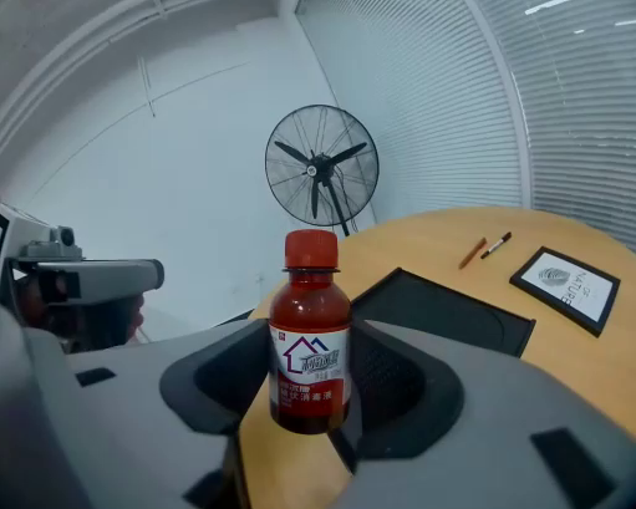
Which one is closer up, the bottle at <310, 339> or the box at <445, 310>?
The bottle
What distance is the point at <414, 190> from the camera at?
Around 38.7 inches
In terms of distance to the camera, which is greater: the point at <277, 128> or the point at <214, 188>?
The point at <214, 188>
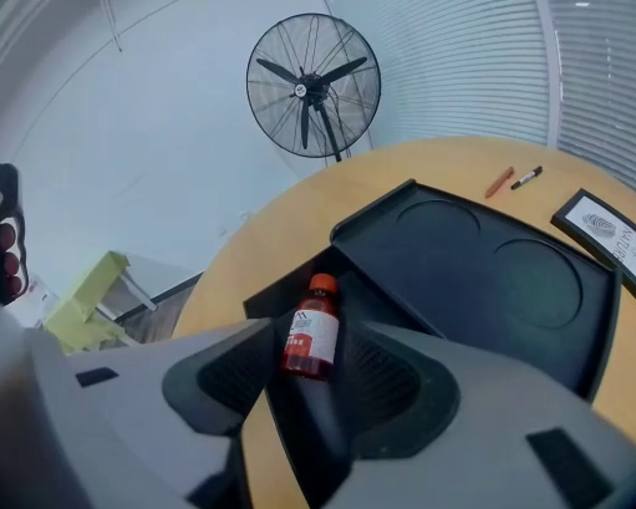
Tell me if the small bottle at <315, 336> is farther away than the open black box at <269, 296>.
Nope
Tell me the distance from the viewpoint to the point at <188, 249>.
Around 56.2 inches
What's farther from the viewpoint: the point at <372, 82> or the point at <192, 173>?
The point at <192, 173>
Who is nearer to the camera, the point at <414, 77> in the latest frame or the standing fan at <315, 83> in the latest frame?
The point at <414, 77> in the latest frame
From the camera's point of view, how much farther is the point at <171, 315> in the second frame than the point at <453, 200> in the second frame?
Around 48.1 inches
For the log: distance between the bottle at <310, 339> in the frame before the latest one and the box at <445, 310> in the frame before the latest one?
Around 9.8 inches
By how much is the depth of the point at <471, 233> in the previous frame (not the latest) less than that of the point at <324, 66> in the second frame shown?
7.0 inches
